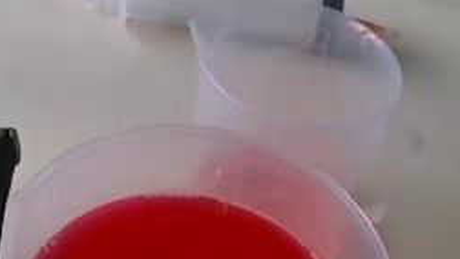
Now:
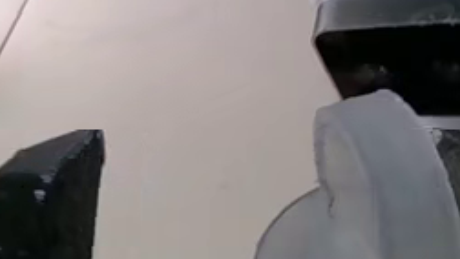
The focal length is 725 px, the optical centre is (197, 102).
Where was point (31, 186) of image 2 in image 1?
on the gripper
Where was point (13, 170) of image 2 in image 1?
on the gripper
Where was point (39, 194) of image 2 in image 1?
on the gripper
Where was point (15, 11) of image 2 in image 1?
out of view
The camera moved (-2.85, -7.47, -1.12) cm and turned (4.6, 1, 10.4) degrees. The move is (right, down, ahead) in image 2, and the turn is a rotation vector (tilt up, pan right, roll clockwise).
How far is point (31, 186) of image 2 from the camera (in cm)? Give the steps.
Match in image 1: it moves with the camera, so can't triangulate
Depth by eye ~ 7.7 cm
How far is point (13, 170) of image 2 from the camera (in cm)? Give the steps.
Match in image 1: it moves with the camera, so can't triangulate
Depth by eye ~ 8.2 cm
